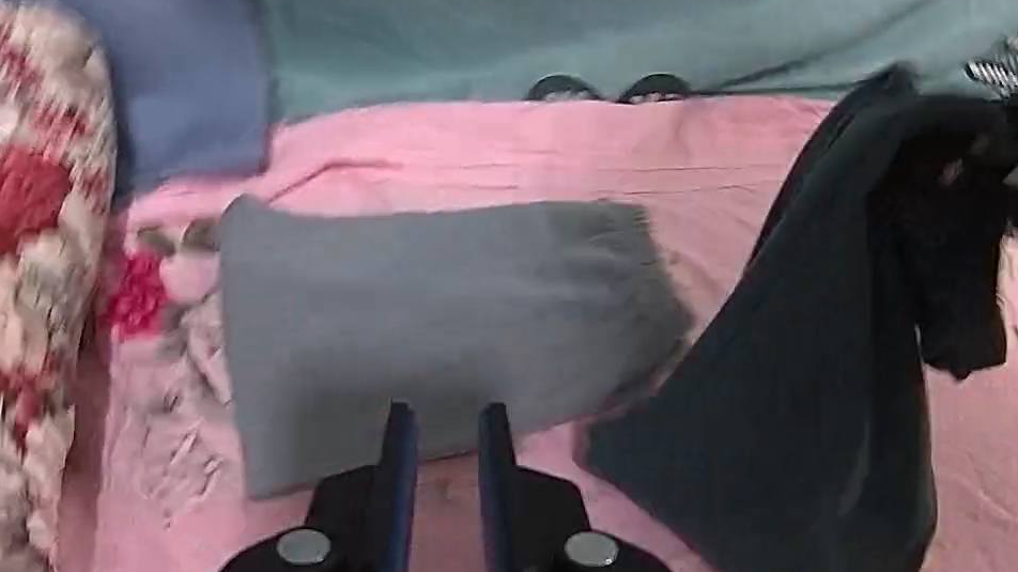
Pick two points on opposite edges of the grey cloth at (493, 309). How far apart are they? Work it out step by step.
Actual span ≈ 25.6 cm
Edges: (225, 351), (669, 282)
Span in the image = sqrt((669 - 225)^2 + (351 - 282)^2) = 449 px
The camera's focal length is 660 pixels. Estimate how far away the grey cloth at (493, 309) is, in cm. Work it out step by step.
Distance = focal length * actual span / span in the image = 660 * 25.6 / 449 = 37.6 cm
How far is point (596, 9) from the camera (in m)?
0.495
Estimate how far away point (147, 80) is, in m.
0.430
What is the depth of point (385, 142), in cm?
47.6
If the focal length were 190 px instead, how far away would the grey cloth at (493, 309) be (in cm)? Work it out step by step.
Distance = focal length * actual span / span in the image = 190 * 25.6 / 449 = 10.8 cm
